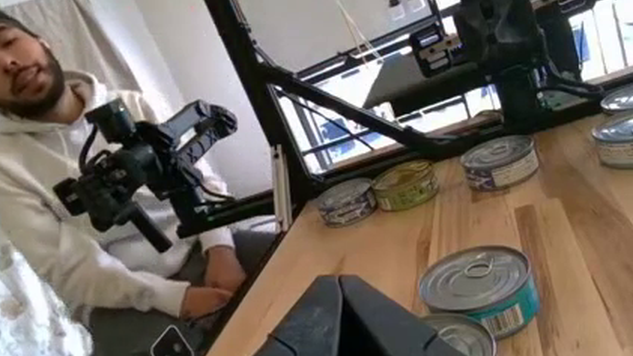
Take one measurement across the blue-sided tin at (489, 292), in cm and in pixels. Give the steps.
Physical size ≈ 7.5 cm
Endpoints: (430, 308), (533, 281)
Size in pixels = √((533 - 430)² + (308 - 281)²) = 106 px
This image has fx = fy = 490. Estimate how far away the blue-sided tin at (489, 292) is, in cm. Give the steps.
Depth = focal length × physical size / size in pixels = 490 × 7.5 / 106 = 34.7 cm
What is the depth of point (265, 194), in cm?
89.8
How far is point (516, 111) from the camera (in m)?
0.685
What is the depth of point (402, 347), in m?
0.071
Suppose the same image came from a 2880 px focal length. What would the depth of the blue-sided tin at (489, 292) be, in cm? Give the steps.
Depth = focal length × physical size / size in pixels = 2880 × 7.5 / 106 = 203.8 cm
